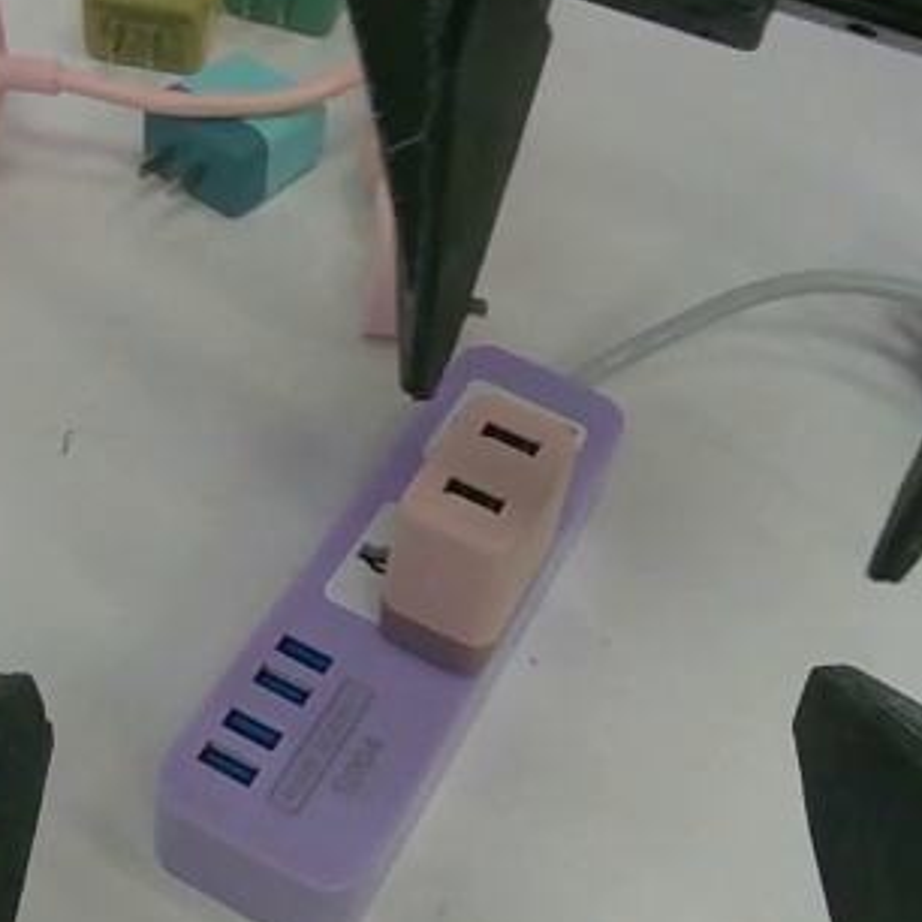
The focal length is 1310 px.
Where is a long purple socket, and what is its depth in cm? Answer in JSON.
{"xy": [308, 757], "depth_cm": 26.9}
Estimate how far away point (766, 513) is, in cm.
37.1
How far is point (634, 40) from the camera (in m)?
0.516
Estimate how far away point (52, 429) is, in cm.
35.0
